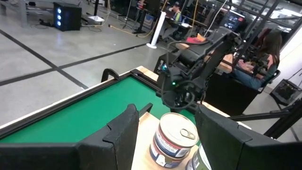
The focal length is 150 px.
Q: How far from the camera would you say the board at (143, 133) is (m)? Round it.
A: The board at (143, 133) appears at a camera distance of 0.38 meters.
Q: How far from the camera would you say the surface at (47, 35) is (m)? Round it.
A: The surface at (47, 35) appears at a camera distance of 2.86 meters.
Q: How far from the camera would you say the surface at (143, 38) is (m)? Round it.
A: The surface at (143, 38) appears at a camera distance of 4.69 meters.
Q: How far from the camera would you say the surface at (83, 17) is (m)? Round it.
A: The surface at (83, 17) appears at a camera distance of 4.01 meters.
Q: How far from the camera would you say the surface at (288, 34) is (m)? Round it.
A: The surface at (288, 34) appears at a camera distance of 3.75 meters.
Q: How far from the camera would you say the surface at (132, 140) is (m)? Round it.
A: The surface at (132, 140) appears at a camera distance of 0.09 meters.
